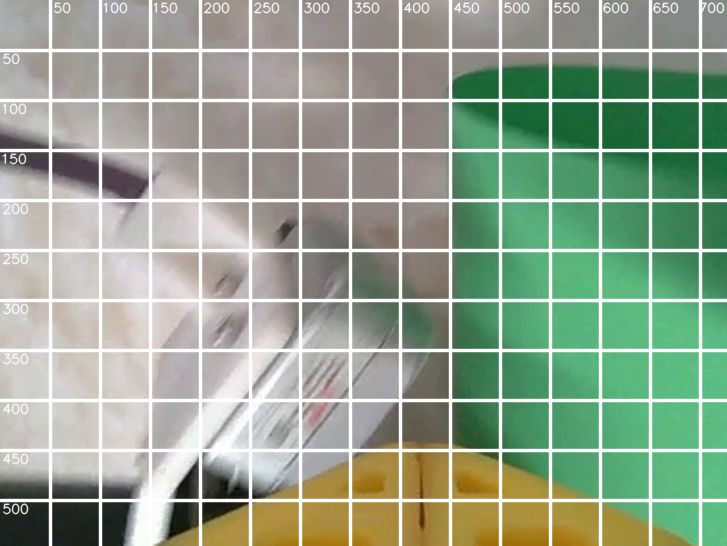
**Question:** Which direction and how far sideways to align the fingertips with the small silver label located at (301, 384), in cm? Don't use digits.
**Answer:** Left two centimetres.

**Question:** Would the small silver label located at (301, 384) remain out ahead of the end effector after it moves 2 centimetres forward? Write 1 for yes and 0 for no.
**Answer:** 1

